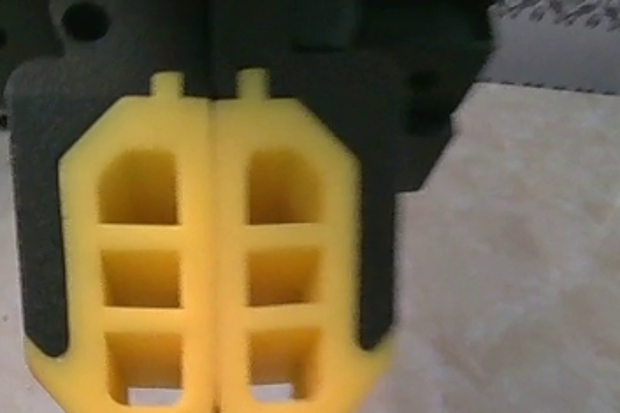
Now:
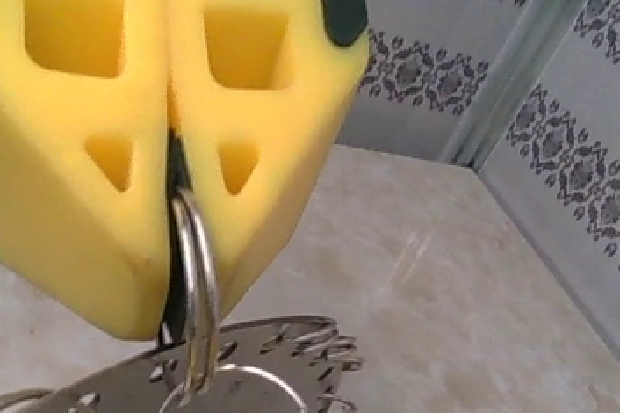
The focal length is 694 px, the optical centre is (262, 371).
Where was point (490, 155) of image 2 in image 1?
out of view
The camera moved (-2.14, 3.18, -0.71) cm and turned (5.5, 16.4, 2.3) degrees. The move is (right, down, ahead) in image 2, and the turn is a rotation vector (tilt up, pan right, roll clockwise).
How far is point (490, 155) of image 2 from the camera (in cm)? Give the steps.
Match in image 1: out of view, so can't triangulate
Depth: about 85.1 cm
